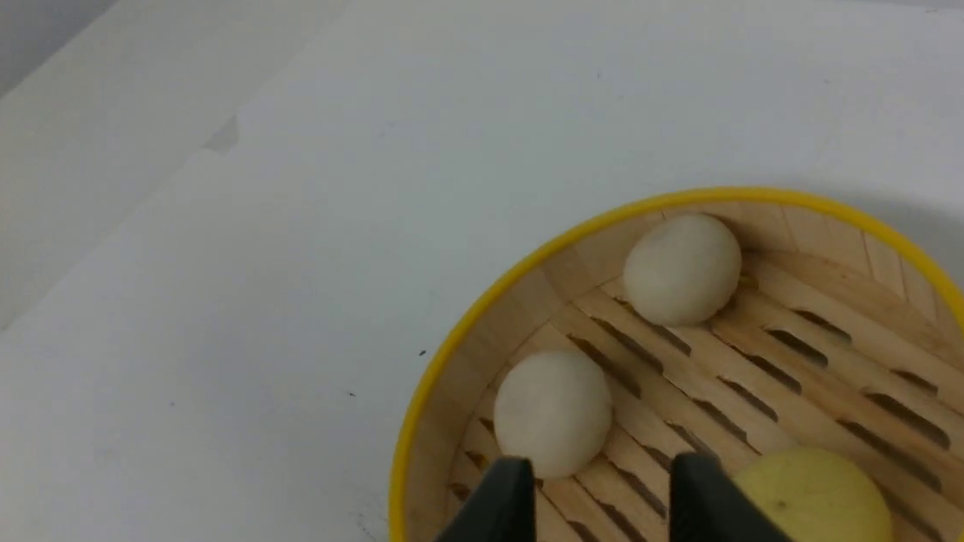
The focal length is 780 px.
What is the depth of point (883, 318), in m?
0.315
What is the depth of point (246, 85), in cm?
81.1
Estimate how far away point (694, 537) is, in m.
0.096
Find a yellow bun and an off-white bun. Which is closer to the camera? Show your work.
Yellow bun: pixel (819, 513), depth ≈ 24.4 cm
Off-white bun: pixel (553, 411), depth ≈ 31.0 cm
Comparison: 24.4 < 31.0
Closer to the camera: yellow bun
